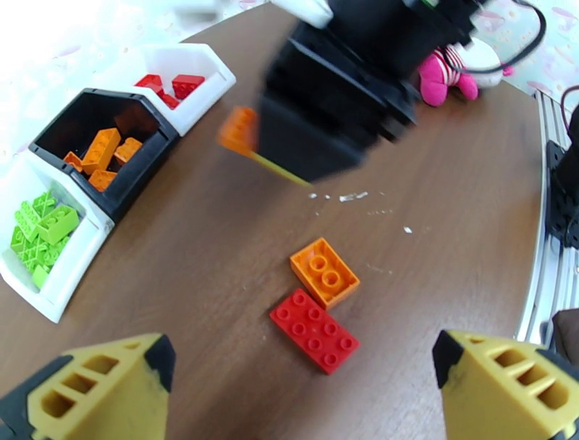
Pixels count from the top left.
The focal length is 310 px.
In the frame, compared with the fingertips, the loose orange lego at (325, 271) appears higher.
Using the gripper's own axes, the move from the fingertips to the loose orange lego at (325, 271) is 0.9 inches right, 2.6 inches down and 5.1 inches forward.
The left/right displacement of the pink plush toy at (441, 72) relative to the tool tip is 8.0 inches right.
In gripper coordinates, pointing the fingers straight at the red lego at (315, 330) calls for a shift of 0.5 inches right and 3.4 inches down.
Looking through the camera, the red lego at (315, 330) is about 8.1 inches away.
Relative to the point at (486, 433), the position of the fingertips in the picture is higher.
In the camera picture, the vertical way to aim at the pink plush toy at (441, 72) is up.
